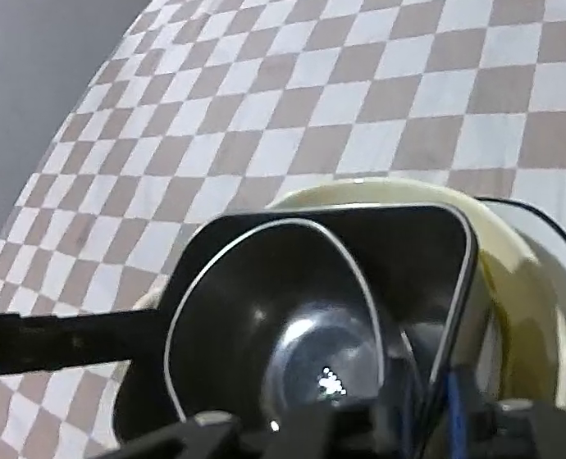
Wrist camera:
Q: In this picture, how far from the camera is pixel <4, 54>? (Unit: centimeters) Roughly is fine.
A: 106 cm.
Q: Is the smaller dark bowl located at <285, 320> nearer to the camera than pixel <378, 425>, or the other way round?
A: Pixel <378, 425>.
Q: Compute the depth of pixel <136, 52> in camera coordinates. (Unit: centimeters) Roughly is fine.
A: 71 cm.
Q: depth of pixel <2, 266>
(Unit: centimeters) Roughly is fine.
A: 61 cm.
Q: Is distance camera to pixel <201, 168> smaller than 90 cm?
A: Yes.
